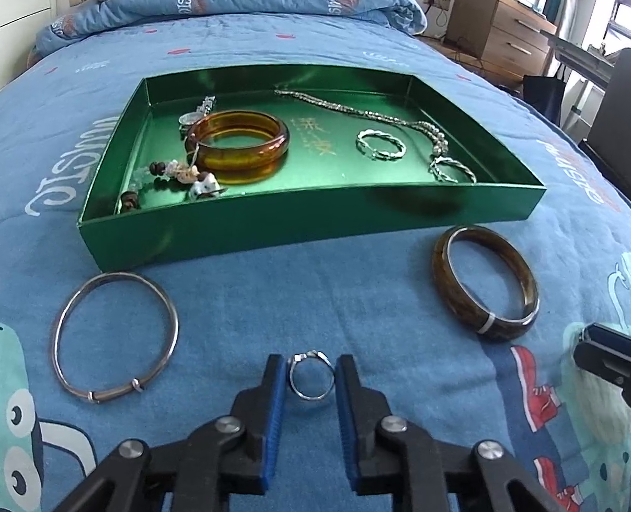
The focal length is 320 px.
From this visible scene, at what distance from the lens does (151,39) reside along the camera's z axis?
0.566 meters

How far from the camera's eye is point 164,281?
0.147 metres

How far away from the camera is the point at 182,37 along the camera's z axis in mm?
558

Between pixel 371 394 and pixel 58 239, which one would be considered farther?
pixel 58 239

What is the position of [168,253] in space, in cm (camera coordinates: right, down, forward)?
(-7.3, -0.2, 14.7)

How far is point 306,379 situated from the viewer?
0.412ft

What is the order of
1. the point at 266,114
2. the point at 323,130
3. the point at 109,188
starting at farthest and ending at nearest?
the point at 323,130, the point at 266,114, the point at 109,188

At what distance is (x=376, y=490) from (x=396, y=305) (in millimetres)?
99

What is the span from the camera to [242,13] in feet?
2.947

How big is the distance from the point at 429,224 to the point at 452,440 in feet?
0.409

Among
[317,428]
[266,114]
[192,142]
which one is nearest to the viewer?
[317,428]

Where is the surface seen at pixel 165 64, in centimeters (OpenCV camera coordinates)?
(-22.6, -29.8, 38.9)

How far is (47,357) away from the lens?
111mm

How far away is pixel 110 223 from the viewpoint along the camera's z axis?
122 mm

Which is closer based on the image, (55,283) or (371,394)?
(371,394)

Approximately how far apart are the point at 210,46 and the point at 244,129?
405mm

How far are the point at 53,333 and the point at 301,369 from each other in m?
0.128

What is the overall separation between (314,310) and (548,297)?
0.156 meters

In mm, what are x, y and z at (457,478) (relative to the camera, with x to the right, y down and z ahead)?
(35, 53, 58)

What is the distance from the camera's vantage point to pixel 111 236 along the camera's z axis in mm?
127

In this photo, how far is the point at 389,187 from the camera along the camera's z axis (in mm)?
156

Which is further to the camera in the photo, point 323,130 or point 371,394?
point 323,130

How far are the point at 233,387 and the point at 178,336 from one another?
35 mm
